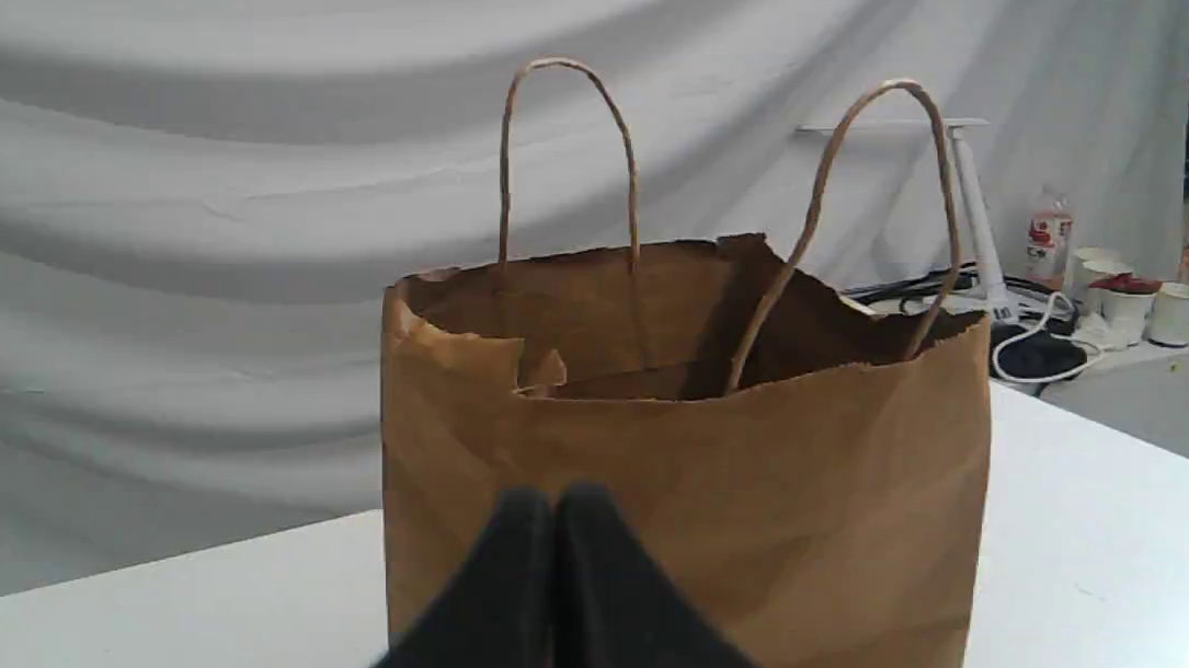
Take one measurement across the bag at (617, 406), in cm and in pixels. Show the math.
Actual span ≈ 23.9 cm
Opposite edges: (380, 391), (990, 431)
Apparent span = √((990 - 380)² + (431 - 391)²) = 611 px
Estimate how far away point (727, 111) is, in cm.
145.1
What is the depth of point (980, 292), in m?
1.703
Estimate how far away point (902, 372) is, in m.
0.331
